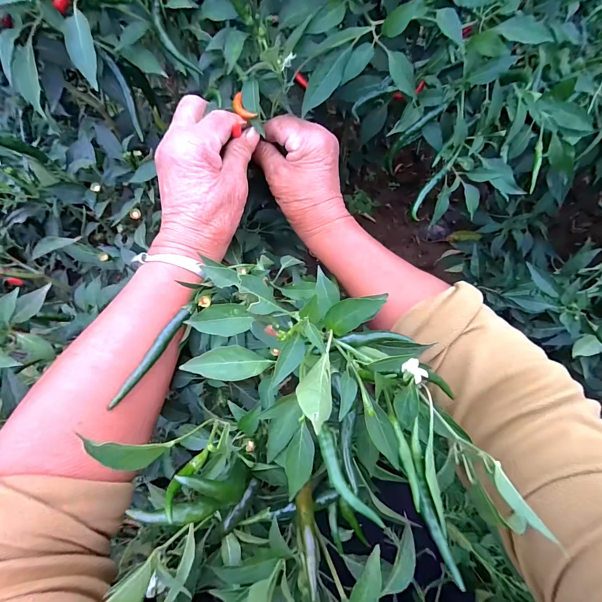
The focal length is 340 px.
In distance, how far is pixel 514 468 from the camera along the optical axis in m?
0.201

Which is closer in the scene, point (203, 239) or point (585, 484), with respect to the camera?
point (585, 484)

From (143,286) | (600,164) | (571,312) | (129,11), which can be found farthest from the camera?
(600,164)

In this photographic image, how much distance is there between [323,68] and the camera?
0.907 ft

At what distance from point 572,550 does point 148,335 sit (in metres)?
0.259

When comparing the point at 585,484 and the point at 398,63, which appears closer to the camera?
the point at 585,484

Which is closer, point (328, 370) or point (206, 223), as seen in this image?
point (328, 370)

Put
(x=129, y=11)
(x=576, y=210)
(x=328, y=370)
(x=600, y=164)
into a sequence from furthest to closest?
(x=576, y=210) > (x=600, y=164) > (x=129, y=11) > (x=328, y=370)

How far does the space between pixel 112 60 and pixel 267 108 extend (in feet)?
0.487

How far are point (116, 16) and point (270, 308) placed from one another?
33.2 cm

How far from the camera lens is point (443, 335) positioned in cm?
25.1

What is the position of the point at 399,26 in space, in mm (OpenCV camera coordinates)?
(78, -216, 264)

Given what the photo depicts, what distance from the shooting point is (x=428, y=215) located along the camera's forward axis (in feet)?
2.946

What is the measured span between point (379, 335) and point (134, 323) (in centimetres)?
16.4

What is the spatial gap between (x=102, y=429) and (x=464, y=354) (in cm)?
24.2

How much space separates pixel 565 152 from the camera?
0.328 m

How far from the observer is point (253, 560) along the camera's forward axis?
7.57 inches

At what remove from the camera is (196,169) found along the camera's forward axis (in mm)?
240

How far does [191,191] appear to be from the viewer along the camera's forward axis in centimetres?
24.3

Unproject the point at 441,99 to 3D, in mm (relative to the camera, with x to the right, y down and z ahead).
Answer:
(135, -193, 322)

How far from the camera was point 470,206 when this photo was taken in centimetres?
35.8

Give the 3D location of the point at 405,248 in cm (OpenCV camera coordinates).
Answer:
(28.1, -14.2, 90.4)
